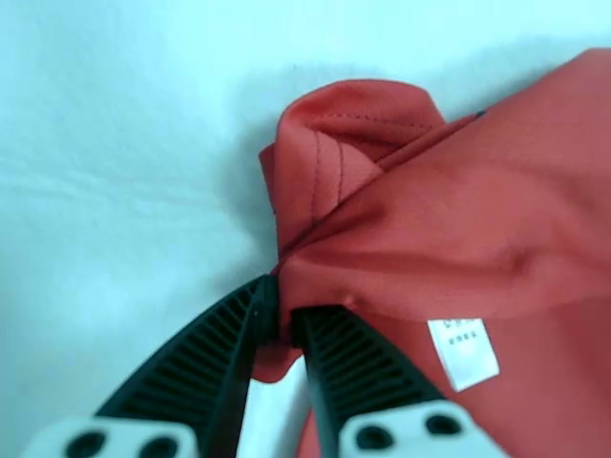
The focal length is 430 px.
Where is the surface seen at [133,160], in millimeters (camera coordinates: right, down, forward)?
(-57, -23, 143)

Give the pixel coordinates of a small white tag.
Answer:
[463, 352]

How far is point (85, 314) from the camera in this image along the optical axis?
14.8 centimetres

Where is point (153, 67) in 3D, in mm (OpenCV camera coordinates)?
(-49, -52, 138)

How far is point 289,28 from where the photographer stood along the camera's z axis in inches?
5.33

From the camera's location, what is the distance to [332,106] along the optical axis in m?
0.130

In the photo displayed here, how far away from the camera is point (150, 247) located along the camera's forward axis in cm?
14.6

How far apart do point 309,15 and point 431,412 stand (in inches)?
4.60

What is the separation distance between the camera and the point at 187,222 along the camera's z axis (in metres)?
0.145

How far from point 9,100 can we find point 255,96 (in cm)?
8.0

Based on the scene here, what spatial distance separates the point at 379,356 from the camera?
9.8cm

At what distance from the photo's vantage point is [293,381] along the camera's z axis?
147 millimetres

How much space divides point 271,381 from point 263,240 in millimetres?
47

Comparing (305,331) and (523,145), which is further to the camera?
(523,145)

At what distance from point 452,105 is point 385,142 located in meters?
0.026

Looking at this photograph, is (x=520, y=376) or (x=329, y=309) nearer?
(x=329, y=309)

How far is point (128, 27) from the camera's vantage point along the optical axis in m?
0.137

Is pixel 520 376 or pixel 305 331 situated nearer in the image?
pixel 305 331
